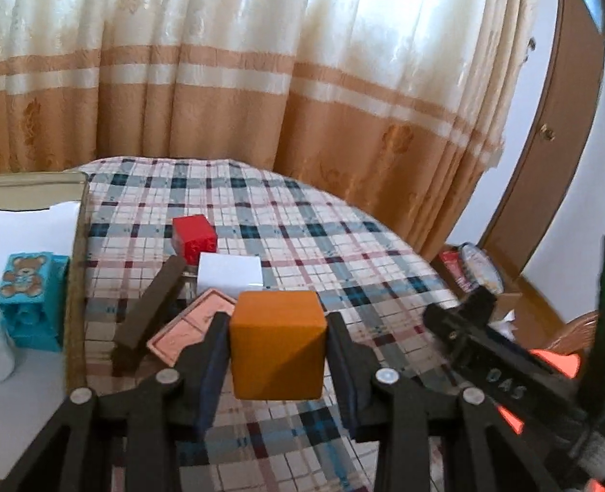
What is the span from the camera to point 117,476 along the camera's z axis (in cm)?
9.8

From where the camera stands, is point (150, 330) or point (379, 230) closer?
point (150, 330)

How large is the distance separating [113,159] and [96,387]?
341 mm

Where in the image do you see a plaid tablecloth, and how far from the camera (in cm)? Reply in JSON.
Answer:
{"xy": [286, 225], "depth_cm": 34.7}

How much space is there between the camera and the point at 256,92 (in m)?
0.42

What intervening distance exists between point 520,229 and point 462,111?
102.4 centimetres

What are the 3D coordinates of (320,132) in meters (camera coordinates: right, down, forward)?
(0.037, -0.211, 0.522)

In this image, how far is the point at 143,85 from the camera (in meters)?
0.37

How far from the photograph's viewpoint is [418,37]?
50.6 centimetres

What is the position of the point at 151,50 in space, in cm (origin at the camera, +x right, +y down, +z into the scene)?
(-22.6, -30.5, 33.9)

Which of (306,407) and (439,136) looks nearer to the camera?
(306,407)

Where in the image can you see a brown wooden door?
(561, 109)

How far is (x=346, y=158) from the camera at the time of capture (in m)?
0.64

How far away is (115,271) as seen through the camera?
0.22m

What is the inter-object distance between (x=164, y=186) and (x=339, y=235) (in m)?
0.23

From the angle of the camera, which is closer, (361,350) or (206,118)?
(361,350)

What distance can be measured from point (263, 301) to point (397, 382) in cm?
6.9

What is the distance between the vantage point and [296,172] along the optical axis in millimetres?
556

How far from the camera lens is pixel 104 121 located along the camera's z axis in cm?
38.3
